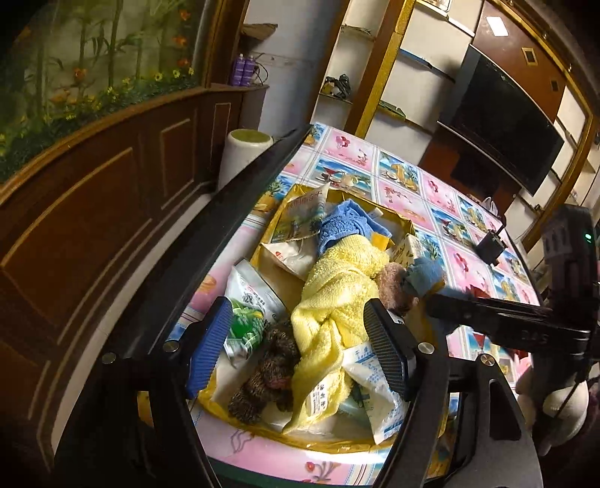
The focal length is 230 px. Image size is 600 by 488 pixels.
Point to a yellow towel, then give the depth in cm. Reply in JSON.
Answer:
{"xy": [337, 296], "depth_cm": 14.8}

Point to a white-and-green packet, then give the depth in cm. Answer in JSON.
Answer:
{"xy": [247, 300], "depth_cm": 15.5}

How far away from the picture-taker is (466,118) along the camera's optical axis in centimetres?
106.5

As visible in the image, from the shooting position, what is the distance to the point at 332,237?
214 mm

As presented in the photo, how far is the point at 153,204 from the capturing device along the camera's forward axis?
97.3cm

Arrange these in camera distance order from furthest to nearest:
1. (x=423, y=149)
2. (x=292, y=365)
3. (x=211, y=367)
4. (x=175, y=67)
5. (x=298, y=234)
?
1. (x=423, y=149)
2. (x=175, y=67)
3. (x=298, y=234)
4. (x=292, y=365)
5. (x=211, y=367)

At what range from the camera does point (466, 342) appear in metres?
0.229

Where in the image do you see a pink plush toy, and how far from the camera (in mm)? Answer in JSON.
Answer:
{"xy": [390, 285], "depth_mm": 188}

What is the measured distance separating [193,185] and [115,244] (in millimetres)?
665

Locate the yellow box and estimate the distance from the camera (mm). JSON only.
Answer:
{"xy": [270, 229], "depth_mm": 238}

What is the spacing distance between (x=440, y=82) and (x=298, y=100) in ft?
3.416

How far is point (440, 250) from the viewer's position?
359 millimetres

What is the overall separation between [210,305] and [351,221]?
0.156 metres

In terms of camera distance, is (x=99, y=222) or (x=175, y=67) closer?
(x=99, y=222)

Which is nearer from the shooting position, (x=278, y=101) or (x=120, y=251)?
(x=120, y=251)

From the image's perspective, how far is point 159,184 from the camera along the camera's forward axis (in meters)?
0.965

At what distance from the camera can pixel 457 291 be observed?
0.172 meters

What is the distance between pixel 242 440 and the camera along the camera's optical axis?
118mm

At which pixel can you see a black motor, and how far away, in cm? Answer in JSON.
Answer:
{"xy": [489, 246], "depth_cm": 37.3}

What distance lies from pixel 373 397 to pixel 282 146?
0.495 metres

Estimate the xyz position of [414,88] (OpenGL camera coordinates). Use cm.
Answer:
(79.8, 108.3, -115.7)

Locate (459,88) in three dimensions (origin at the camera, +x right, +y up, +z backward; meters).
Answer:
(1.045, 1.019, -0.940)

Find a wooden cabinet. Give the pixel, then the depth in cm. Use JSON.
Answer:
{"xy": [112, 187], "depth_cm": 64.5}
